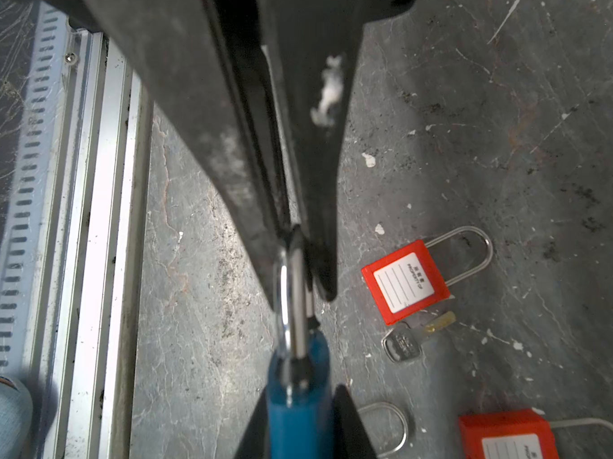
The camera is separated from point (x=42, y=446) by 9.6 inches.
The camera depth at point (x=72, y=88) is 11.5 inches.
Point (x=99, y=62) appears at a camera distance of 11.6 inches.
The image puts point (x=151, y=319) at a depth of 9.7 inches.
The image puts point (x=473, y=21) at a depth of 9.5 inches.
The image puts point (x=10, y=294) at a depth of 10.5 inches.
